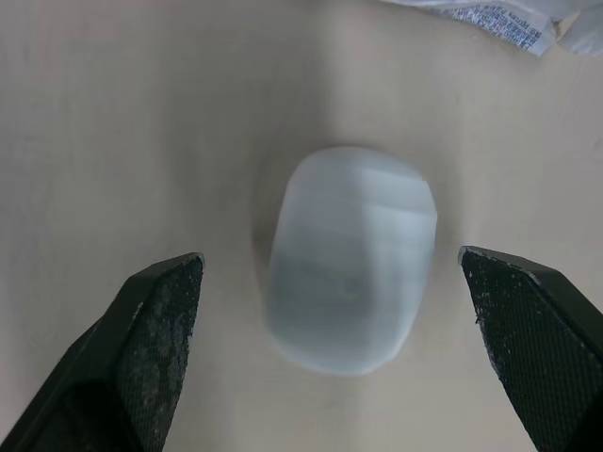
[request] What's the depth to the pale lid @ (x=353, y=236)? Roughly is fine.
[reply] 10 cm.
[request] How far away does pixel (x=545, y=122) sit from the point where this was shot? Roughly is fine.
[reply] 10 cm.
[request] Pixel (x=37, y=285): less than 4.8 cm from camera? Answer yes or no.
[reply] No.
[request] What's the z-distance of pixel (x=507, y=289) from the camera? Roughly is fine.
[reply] 8 cm.
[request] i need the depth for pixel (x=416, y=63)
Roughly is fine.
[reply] 10 cm.
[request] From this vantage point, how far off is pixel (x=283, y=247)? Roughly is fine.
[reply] 10 cm.
